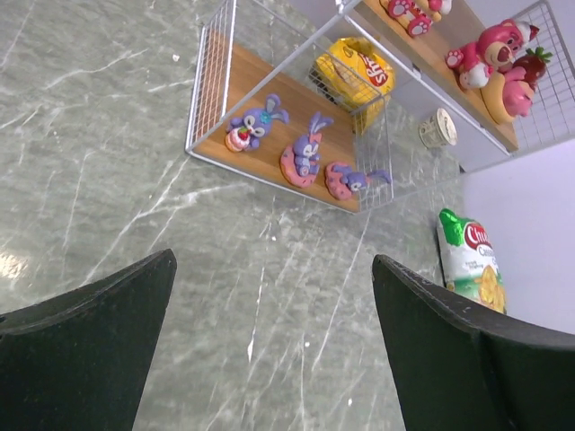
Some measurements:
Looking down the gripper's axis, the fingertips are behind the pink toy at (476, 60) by 22.4 cm.
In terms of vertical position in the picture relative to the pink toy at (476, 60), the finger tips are further down.
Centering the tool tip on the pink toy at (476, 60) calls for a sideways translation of 17.1 cm to the right.
